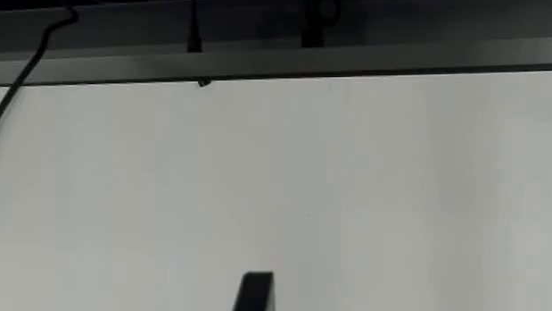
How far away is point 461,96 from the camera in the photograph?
19.93 inches

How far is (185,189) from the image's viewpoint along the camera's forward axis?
0.574 metres

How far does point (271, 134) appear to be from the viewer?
0.551m

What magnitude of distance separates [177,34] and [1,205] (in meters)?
0.335

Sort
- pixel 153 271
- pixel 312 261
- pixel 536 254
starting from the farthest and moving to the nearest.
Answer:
pixel 153 271
pixel 312 261
pixel 536 254

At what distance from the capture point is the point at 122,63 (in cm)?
80.9

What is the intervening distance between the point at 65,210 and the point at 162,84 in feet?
0.486

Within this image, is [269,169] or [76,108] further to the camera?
[76,108]

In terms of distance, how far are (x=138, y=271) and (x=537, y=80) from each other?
0.373 m

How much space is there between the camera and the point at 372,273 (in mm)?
531

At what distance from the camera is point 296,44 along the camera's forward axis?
81.7 centimetres

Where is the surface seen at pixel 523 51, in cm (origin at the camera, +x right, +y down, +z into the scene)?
(26.4, -11.1, 69.0)

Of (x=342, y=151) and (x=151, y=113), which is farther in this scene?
(x=151, y=113)

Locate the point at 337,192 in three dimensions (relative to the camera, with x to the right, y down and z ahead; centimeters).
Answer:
(5.1, 3.1, 53.7)

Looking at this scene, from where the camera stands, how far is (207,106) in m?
0.566

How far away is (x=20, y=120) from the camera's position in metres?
0.616

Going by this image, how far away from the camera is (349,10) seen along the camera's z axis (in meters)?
0.802

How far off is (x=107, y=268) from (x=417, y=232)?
28.1cm

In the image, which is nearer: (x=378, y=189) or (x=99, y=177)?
(x=378, y=189)

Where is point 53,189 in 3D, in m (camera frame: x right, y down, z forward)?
(-0.200, 0.031, 0.611)

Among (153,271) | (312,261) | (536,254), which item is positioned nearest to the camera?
(536,254)

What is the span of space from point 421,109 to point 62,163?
1.056 ft

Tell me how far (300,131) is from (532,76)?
18.7 cm
